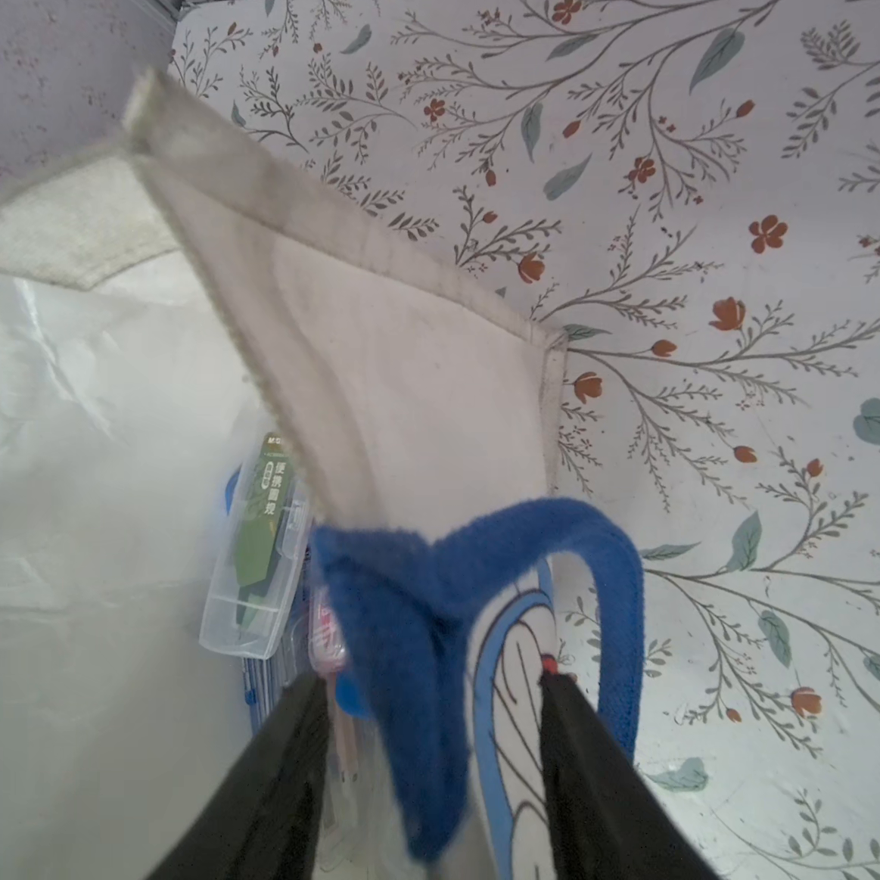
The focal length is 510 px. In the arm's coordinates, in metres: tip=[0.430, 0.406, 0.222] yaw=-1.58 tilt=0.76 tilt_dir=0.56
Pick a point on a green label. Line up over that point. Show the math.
Green label: at (256, 555)
Going straight down, the gripper lands at: (517, 644)
Error right in the image ≈ -0.147 m
Error up in the image ≈ 0.011 m
Image right, in the arm's axes = (cos(yaw), sin(yaw)) = (cos(-1.58), sin(-1.58)) = (-0.009, -1.000)
Image up, in the arm's axes = (-sin(yaw), cos(yaw)) = (1.000, -0.009)
Move = error right · image right + error up · image up = -0.147 · (-0.009, -1.000) + 0.011 · (1.000, -0.009) = (0.012, 0.147) m
Target = tip + move = (0.430, 0.406) + (0.012, 0.147) = (0.442, 0.553) m
Length of the move = √(0.012² + 0.147²) = 0.147 m
Lined up to begin with (within 0.02 m)? 0.147 ≥ 0.02, so no
